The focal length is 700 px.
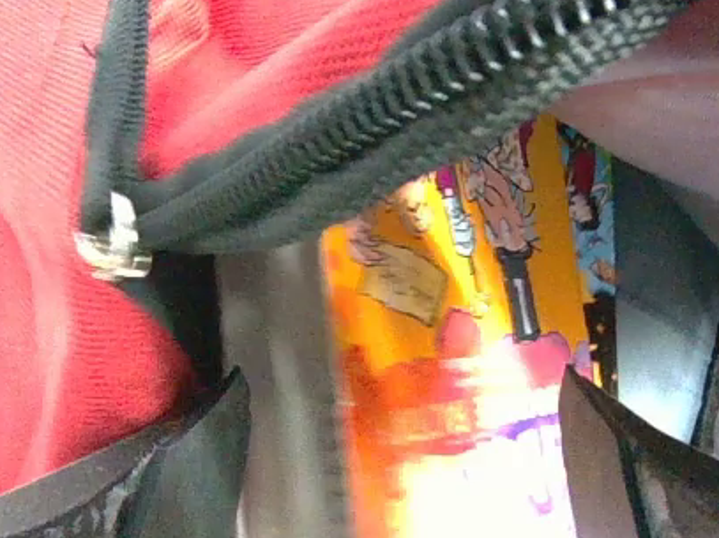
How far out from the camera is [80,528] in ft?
0.257

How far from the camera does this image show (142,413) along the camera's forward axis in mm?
127

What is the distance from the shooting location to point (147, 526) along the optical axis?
0.304ft

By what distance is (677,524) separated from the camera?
7.2 cm

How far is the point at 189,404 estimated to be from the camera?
134 millimetres

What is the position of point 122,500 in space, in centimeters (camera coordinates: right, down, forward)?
(-3.0, 2.9, 8.9)

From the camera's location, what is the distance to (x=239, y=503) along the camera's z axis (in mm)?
134

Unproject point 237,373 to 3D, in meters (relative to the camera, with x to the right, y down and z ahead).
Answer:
(-0.024, 0.021, 0.142)

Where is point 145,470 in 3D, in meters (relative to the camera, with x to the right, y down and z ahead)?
(-0.029, 0.028, 0.097)

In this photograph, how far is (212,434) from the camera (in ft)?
0.398

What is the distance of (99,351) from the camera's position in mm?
125

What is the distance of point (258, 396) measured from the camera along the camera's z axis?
14.8 centimetres
